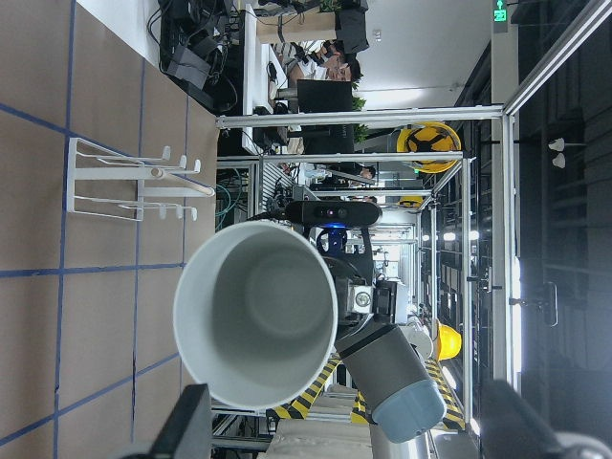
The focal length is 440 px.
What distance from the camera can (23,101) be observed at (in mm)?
670

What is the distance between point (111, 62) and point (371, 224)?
29.91 inches

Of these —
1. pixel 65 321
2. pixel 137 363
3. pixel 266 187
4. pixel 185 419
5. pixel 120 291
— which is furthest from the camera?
pixel 266 187

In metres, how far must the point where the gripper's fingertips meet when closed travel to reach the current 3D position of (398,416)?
0.305

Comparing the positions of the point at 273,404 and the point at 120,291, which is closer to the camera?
the point at 273,404

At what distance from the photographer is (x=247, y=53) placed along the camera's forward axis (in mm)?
2204

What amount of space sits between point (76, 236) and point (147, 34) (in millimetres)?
620

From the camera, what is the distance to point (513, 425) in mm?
121

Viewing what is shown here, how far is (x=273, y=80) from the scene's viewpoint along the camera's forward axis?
2622mm

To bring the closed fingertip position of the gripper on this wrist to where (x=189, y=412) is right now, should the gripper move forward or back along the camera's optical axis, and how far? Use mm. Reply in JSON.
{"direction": "back", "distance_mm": 35}

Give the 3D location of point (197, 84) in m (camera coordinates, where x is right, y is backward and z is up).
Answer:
(-0.331, -1.321, 0.437)

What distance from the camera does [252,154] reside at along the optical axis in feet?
7.125

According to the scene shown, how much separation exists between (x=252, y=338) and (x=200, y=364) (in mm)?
50

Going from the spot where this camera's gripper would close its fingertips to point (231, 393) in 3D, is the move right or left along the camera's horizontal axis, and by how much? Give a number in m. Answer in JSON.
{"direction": "left", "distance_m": 0.049}

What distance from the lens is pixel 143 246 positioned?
1018 millimetres

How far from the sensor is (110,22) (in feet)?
3.200

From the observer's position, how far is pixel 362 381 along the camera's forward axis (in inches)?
17.44

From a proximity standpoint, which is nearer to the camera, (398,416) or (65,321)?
(398,416)

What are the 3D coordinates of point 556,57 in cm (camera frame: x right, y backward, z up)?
(57.0, -101.9, 40.0)

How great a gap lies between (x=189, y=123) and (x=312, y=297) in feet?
3.646

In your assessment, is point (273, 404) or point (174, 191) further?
point (174, 191)

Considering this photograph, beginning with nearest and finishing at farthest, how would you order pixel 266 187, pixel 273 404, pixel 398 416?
pixel 273 404 → pixel 398 416 → pixel 266 187

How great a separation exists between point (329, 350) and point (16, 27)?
0.713 meters

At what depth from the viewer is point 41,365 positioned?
2.335ft

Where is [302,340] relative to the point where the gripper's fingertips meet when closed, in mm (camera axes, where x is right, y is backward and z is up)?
(-16, -102, -7)

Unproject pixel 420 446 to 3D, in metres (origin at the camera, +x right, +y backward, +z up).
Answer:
(0.121, -0.479, -0.232)

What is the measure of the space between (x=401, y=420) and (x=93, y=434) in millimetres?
680
